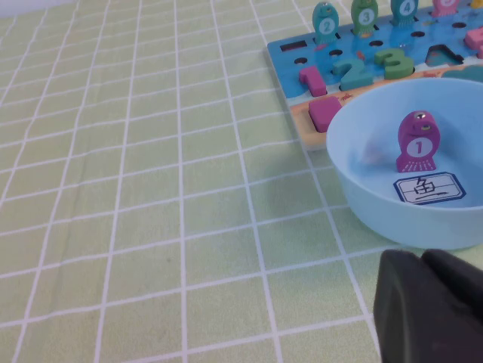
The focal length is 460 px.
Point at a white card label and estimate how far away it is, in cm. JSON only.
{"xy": [428, 189], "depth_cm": 29.0}
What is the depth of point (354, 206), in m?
0.268
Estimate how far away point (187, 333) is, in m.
0.249
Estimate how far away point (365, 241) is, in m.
0.271
